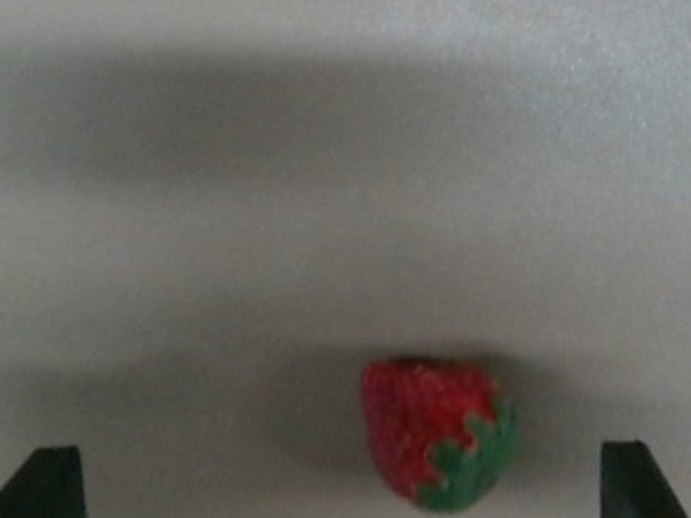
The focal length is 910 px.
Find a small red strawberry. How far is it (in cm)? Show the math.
Pixel: (441, 434)
Edges: (434, 360), (445, 509)
Size in the image = √((445 - 434)² + (509 - 360)²) = 149 px
Actual size ≈ 3.1 cm
Depth = focal length × actual size / size in the image = 910 × 3.1 / 149 = 18.9 cm
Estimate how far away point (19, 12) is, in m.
0.200
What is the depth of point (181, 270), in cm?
20.3
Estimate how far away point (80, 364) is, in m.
0.205
